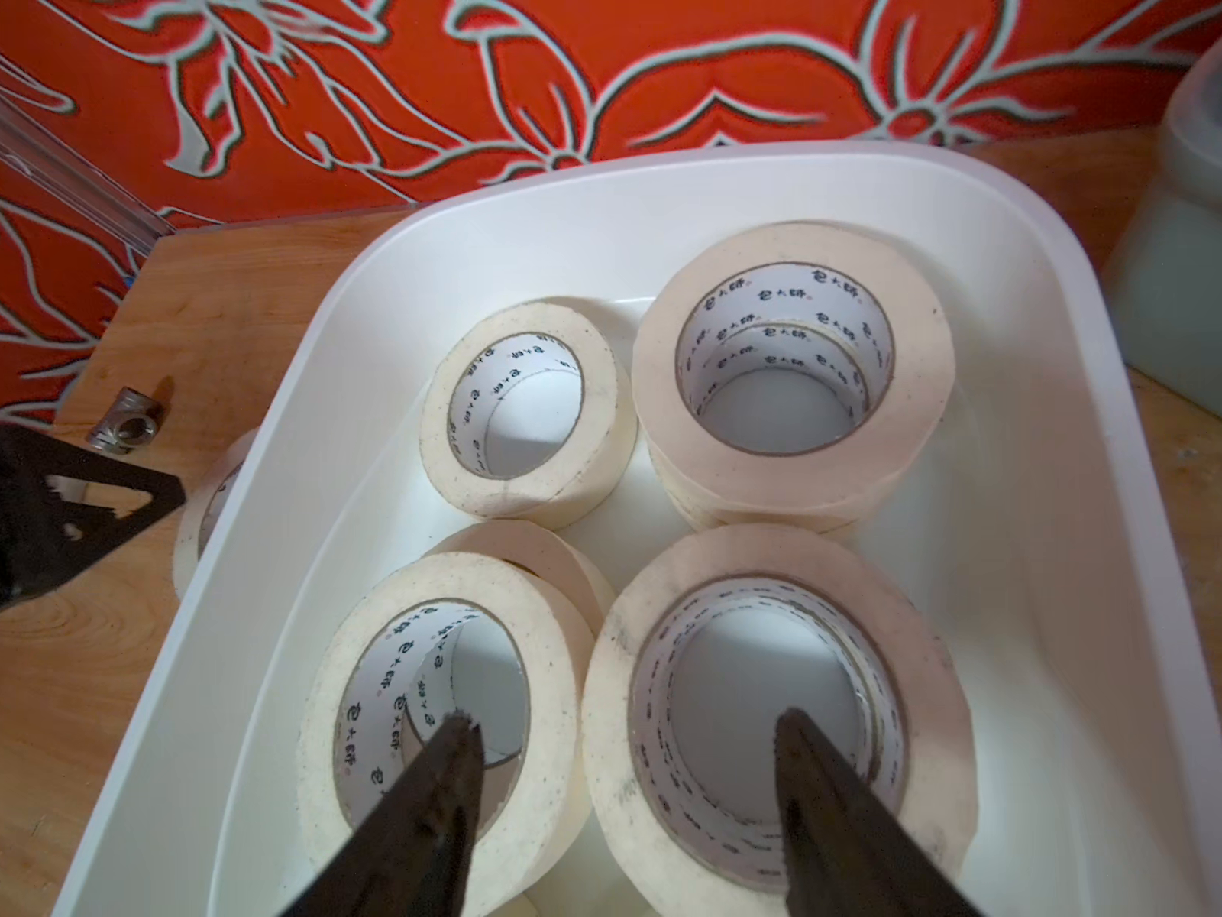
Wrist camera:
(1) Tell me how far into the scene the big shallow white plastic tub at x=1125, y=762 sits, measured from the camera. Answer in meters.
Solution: Around 0.130 meters.
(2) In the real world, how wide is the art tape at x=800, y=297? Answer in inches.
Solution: Around 4.6 inches.
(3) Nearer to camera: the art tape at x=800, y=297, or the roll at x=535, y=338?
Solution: The art tape.
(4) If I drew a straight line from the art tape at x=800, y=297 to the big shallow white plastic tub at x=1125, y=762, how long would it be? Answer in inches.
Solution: Around 7.0 inches.
